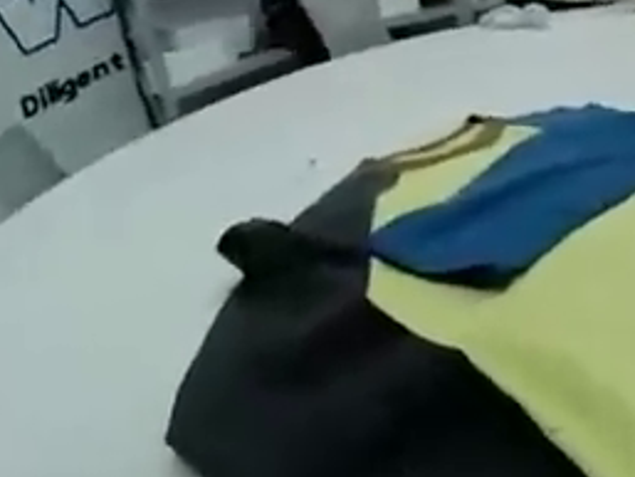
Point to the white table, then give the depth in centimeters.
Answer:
[35,413], 28.3 centimeters

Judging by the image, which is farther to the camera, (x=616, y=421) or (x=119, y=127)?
(x=119, y=127)

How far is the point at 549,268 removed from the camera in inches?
9.71

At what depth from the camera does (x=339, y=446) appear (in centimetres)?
17.7

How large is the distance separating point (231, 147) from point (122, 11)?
2129 millimetres

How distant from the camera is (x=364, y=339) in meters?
0.222

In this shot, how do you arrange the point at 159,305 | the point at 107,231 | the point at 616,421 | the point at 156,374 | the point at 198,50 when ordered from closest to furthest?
the point at 616,421, the point at 156,374, the point at 159,305, the point at 107,231, the point at 198,50

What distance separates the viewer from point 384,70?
843 millimetres

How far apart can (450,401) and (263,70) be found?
88.91 inches

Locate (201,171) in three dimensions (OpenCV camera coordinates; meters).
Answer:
(-0.134, -0.079, 0.590)

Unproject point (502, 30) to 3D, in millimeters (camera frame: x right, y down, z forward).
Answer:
(374, -483, 1065)

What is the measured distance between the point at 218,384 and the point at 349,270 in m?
0.100

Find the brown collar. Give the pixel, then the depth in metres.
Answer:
(441, 147), 0.430 metres

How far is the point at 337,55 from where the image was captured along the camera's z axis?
181.8 cm

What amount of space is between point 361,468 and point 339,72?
852 mm

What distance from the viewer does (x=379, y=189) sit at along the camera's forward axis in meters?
0.378

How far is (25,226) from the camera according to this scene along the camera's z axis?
0.732 m

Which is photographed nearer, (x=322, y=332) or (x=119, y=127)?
(x=322, y=332)

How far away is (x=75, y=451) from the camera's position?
241mm
